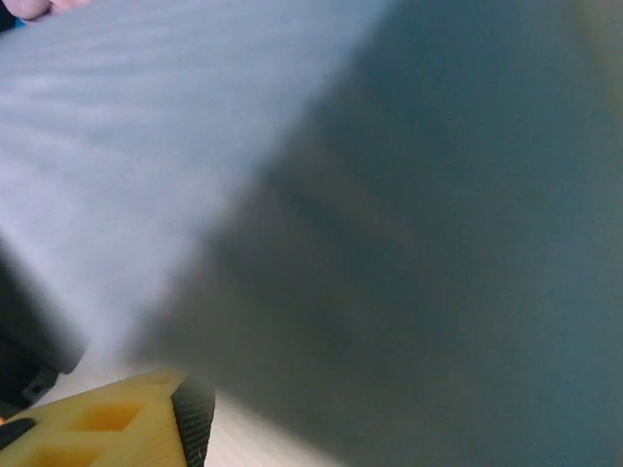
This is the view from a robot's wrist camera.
what depth is the surface at (56, 322) at

0.121 m from the camera.

Depth ordering question: the surface at (85, 411) in front of the surface at (55, 322) relative to the camera? Yes or no?

Yes.

Is it the case that the surface at (195, 435) is closer to the camera than the surface at (27, 393)? Yes or no?

Yes.

What depth would a depth sensor at the camera report for the surface at (17, 280)?

Roughly 0.109 m from the viewpoint.

Give me the depth of the surface at (13, 317).

Approximately 0.110 m.

How distant is the surface at (85, 411) from the surface at (13, 317)?

approx 0.064 m

